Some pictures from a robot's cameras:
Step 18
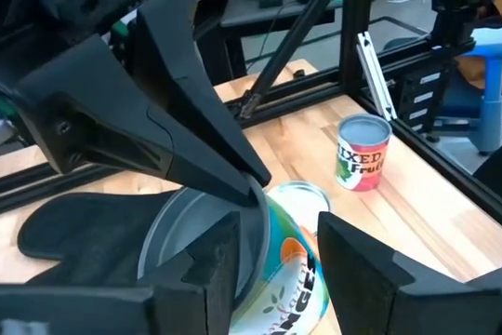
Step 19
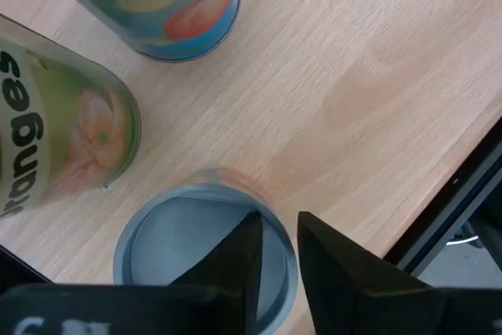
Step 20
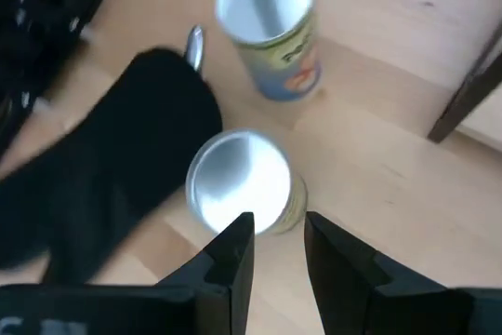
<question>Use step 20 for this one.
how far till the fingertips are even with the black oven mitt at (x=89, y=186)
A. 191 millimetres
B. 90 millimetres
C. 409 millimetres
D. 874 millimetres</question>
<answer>A. 191 millimetres</answer>
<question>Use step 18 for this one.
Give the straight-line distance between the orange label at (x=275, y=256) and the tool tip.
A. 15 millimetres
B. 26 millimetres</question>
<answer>A. 15 millimetres</answer>
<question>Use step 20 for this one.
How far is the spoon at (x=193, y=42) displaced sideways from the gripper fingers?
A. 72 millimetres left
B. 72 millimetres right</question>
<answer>A. 72 millimetres left</answer>
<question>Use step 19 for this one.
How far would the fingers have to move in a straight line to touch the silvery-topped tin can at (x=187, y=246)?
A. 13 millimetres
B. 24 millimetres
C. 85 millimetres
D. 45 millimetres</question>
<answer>D. 45 millimetres</answer>
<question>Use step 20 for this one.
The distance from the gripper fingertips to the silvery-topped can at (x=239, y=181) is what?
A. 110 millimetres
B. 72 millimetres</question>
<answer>B. 72 millimetres</answer>
